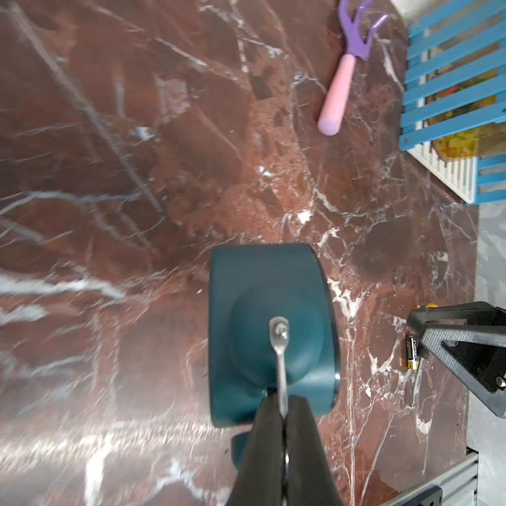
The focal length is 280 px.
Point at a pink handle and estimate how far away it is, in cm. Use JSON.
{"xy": [329, 122], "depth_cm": 32.1}
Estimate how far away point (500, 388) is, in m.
0.219
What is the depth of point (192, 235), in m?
0.238
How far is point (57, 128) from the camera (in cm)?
18.2
